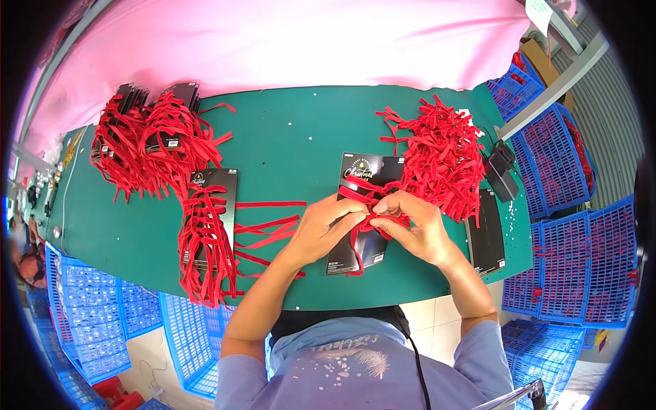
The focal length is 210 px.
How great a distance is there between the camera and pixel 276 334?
45.1 cm

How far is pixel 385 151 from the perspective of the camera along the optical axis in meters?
0.450

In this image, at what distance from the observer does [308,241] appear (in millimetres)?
281

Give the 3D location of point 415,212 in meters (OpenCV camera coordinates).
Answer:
(0.105, 0.009, 0.240)

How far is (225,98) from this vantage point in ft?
1.503

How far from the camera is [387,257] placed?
386mm

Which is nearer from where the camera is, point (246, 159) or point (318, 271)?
point (318, 271)

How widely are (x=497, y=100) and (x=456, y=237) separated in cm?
82.2

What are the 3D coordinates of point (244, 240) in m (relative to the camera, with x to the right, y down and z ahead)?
(-0.164, 0.068, 0.384)

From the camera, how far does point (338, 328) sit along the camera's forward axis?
40.1 centimetres

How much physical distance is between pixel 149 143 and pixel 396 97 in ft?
2.084

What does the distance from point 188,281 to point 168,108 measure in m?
0.395

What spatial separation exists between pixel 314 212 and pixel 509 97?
1.090 metres

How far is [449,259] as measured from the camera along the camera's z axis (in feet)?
0.853

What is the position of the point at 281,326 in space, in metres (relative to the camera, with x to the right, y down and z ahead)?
(-0.120, 0.309, 0.463)

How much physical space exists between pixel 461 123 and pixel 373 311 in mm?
513

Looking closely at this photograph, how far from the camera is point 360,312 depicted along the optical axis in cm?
45.7

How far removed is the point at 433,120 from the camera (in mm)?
416

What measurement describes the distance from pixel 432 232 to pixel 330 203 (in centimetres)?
14.1
